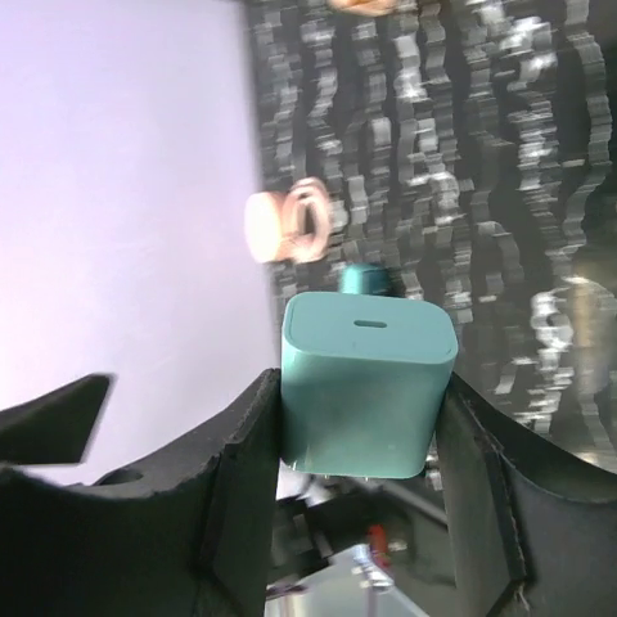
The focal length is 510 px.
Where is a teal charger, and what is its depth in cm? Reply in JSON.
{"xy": [366, 359], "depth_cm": 11.4}
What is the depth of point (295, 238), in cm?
68.6
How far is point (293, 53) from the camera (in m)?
0.643
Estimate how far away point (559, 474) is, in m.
0.071
